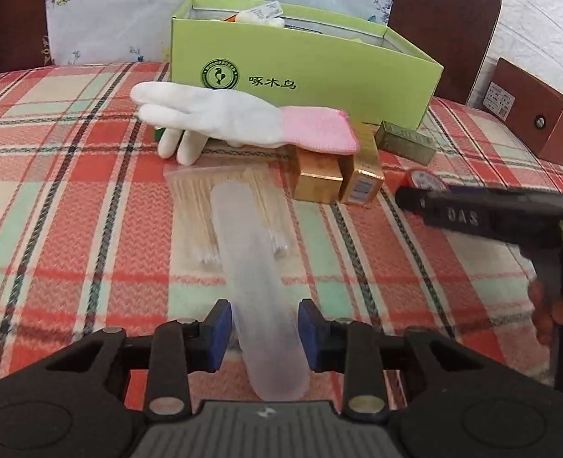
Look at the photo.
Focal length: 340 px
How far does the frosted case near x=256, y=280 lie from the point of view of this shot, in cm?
17.3 cm
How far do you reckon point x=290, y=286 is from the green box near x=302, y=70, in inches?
8.4 in
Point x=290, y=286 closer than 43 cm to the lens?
yes
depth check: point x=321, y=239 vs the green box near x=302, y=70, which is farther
the green box near x=302, y=70
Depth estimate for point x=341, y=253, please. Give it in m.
0.214 m
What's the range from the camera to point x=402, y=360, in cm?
9.2 cm
